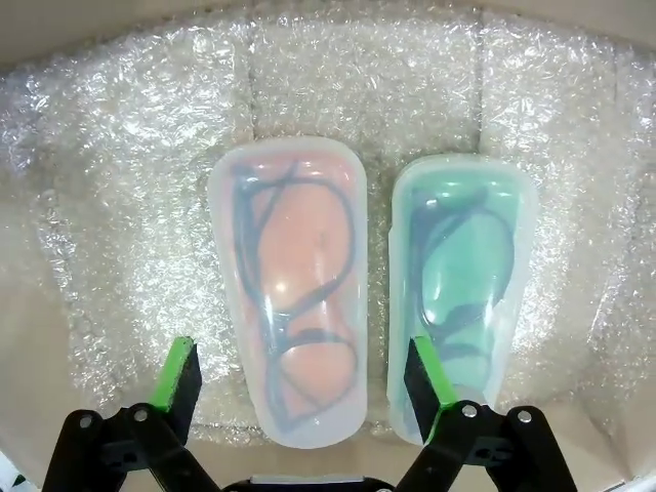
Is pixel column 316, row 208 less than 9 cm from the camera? No.
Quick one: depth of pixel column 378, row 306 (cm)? 18.4 cm.
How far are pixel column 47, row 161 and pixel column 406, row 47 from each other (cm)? 17.7 cm.
